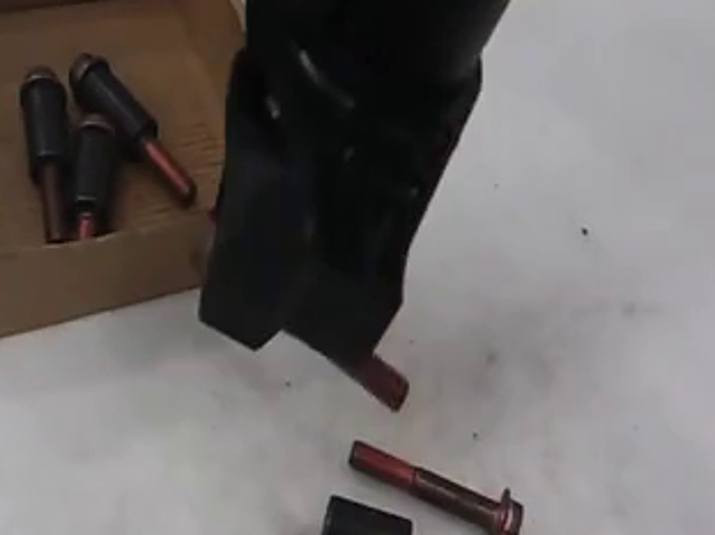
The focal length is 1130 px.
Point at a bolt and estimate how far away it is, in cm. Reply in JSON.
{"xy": [500, 517], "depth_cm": 38.0}
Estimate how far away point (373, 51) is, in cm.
23.9
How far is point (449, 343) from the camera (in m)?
0.435
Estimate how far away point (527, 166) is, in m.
0.496
